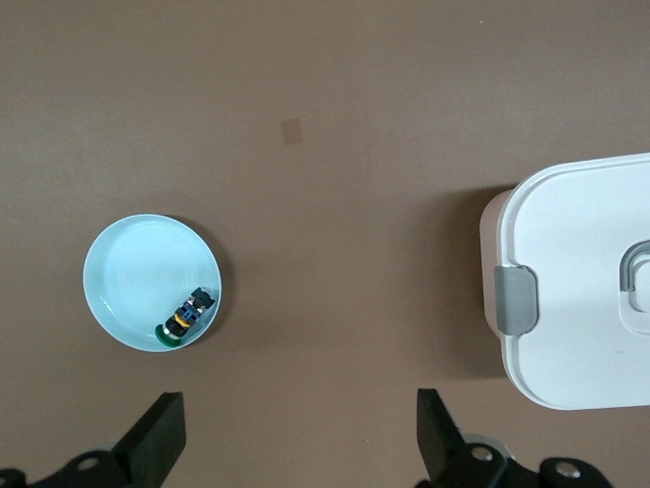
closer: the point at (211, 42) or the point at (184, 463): the point at (211, 42)
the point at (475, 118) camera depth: 48.8cm
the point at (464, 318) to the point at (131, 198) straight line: 47.3cm
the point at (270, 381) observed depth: 55.2cm
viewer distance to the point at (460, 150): 49.5cm
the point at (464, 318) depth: 52.6cm
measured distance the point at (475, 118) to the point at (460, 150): 4.3cm
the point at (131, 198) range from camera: 52.2cm
